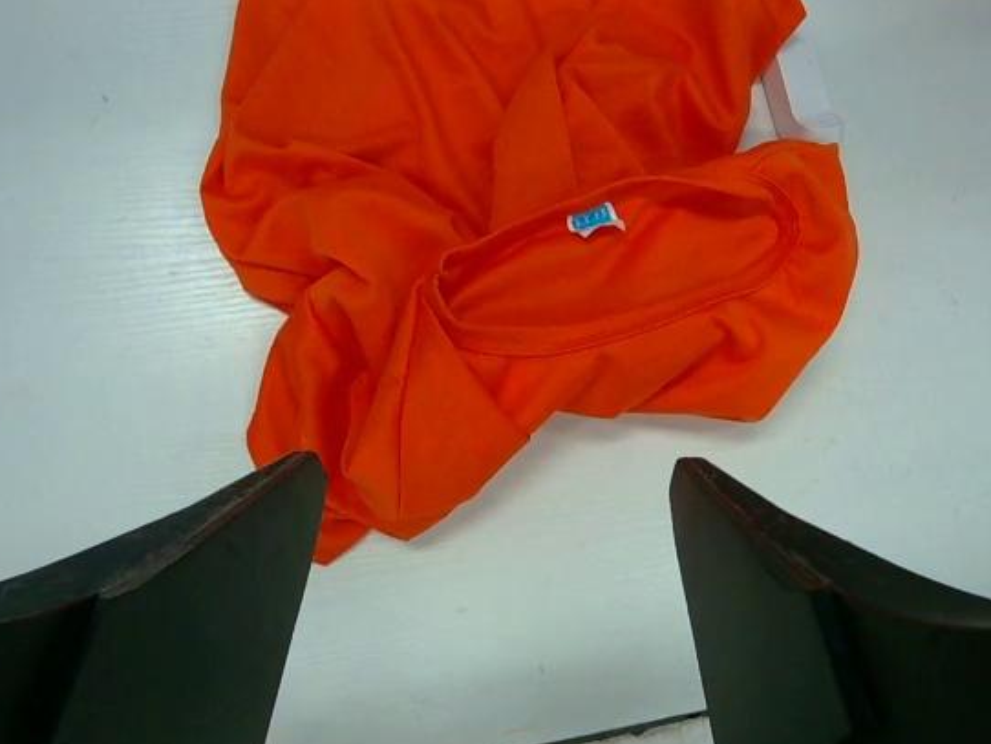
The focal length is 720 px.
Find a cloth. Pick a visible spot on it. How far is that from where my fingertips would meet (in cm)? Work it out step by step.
Where the fingertips would meet: at (492, 469), depth ≈ 14.9 cm
Cloth: at (439, 101), depth ≈ 40.7 cm
Forward = object depth - fingertip depth = 40.7 - 14.9 = 25.8 cm
Right of the fingertips ≈ -4.0 cm
Down from the fingertips ≈ -18.1 cm
Distance = sqrt(forward^2 + right^2 + down^2) = sqrt(25.8^2 + (-4.0)^2 + (-18.1)^2) = 31.8 cm
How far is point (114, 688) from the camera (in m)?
0.075
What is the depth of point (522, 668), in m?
0.403
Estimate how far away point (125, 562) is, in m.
0.088
